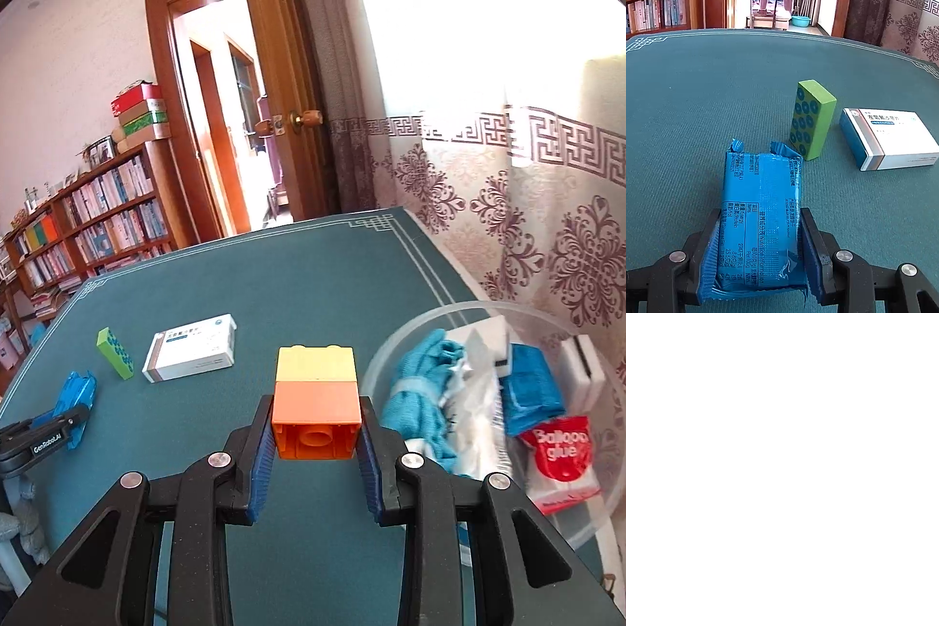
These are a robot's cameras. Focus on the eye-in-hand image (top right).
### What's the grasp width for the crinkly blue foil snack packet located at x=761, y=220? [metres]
0.039 metres

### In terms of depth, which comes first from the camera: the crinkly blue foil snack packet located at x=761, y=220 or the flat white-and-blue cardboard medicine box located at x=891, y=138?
the crinkly blue foil snack packet

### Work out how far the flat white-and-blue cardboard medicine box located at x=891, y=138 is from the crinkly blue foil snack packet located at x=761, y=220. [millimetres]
147 millimetres

